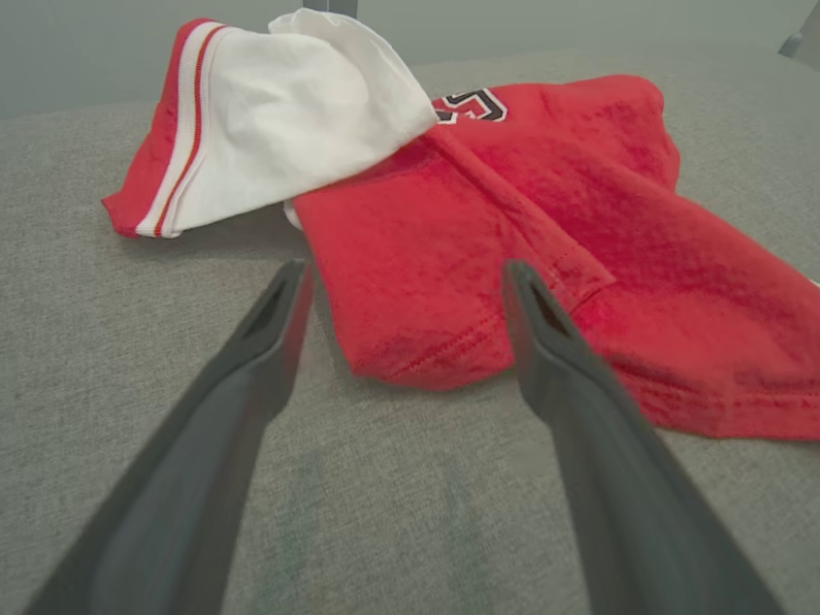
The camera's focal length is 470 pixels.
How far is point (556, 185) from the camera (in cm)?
18.5
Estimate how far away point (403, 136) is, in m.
0.18
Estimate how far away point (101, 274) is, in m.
0.21
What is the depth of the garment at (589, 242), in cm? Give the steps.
Physical span ≈ 20.4 cm
Edges: (303, 196), (806, 278)
Apparent span = √((806 - 303)² + (278 - 196)²) = 510 px
Distance from the camera = focal length · physical span / apparent span = 470 · 20.4 / 510 = 18.8 cm
